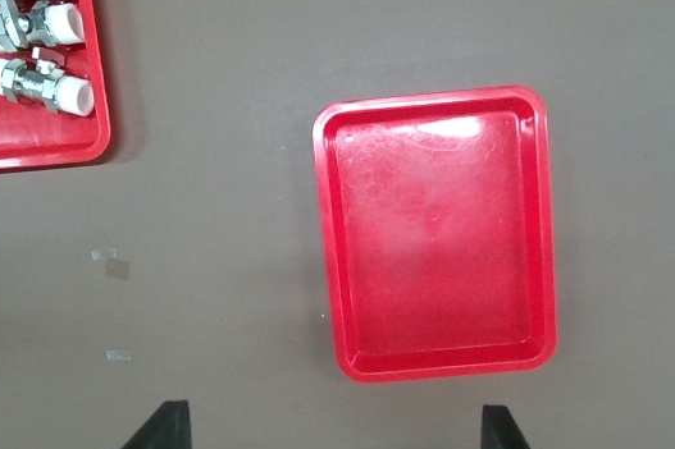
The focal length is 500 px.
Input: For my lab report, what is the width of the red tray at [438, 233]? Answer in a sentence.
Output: For the red tray at [438, 233], the width is 26.4 centimetres.
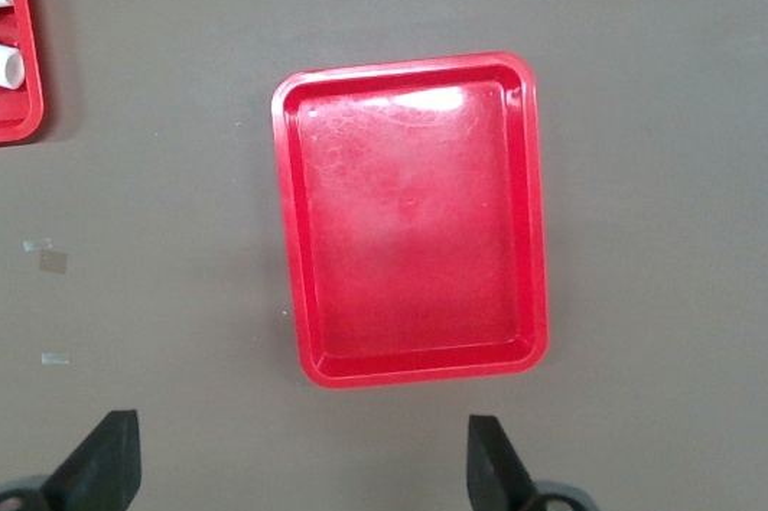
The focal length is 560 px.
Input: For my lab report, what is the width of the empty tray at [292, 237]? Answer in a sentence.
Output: For the empty tray at [292, 237], the width is 26.4 centimetres.
